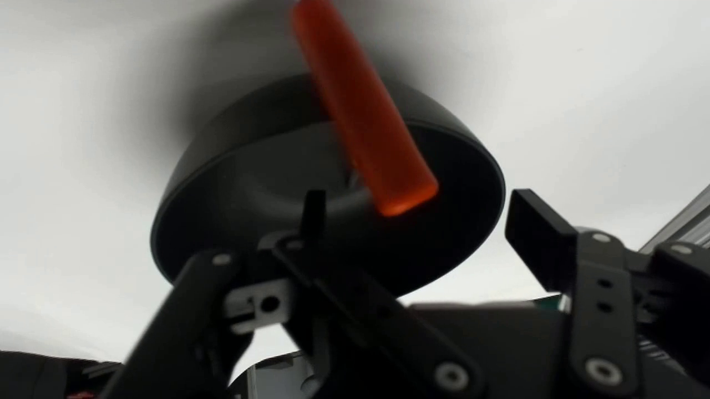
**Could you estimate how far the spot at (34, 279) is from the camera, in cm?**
Its depth is about 29.0 centimeters.

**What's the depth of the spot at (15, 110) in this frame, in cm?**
It's about 18.7 centimeters away.

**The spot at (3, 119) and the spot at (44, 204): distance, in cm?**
Looks like 6.0 centimeters.

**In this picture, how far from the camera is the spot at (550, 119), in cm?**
The depth is 25.5 centimeters.

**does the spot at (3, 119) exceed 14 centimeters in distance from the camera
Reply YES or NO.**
YES.

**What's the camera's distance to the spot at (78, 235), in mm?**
260 millimeters from the camera.

